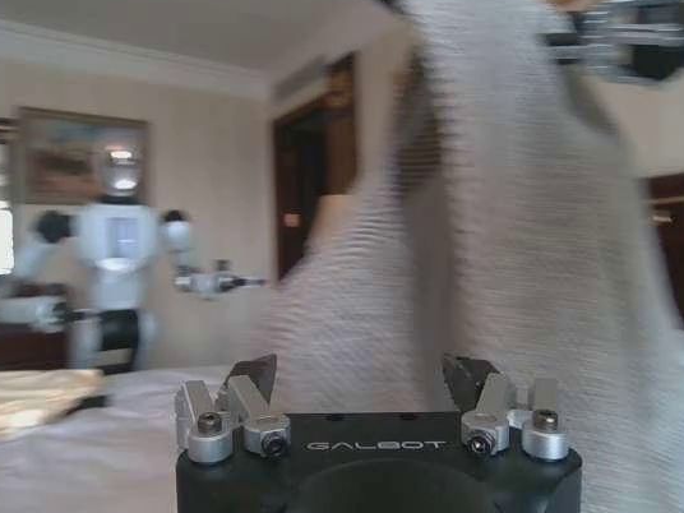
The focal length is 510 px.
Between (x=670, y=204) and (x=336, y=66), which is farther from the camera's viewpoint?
(x=336, y=66)

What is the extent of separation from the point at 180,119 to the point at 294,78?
905 mm

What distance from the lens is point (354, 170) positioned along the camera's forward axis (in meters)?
3.214

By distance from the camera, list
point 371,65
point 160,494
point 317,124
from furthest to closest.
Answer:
point 317,124 > point 371,65 > point 160,494

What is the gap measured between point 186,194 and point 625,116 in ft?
9.484

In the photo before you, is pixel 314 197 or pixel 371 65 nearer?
pixel 371 65

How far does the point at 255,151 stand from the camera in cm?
406.8

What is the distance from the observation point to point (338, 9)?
122.94 inches

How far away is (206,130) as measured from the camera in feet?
12.560

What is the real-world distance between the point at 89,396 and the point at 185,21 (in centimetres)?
267.7

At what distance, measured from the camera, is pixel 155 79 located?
3.614 m

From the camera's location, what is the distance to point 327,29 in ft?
10.994

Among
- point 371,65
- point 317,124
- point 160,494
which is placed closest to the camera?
point 160,494

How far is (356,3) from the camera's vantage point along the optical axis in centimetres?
307.4

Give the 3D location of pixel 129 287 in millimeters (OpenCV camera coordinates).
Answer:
(-756, 111, 1775)

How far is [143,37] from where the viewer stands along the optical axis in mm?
3354

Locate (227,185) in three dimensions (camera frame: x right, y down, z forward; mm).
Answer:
(-893, -555, 3918)

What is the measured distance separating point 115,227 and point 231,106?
2.498 metres

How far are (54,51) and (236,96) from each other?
4.234ft

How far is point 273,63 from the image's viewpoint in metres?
3.922

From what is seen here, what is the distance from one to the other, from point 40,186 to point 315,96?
6.294 feet

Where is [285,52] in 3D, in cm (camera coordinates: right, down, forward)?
(-42.5, -152.5, 374.0)

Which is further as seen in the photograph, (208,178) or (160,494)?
(208,178)
